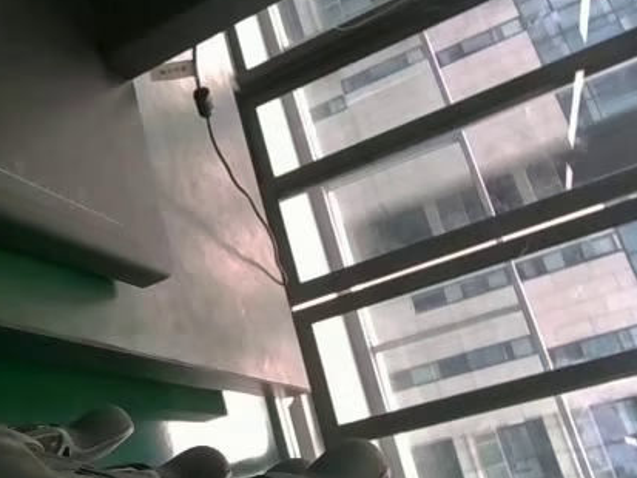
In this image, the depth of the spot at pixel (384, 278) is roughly 11 feet.
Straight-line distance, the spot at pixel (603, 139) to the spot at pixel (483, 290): 3 feet.
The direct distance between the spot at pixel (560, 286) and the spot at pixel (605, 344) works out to 1 foot.
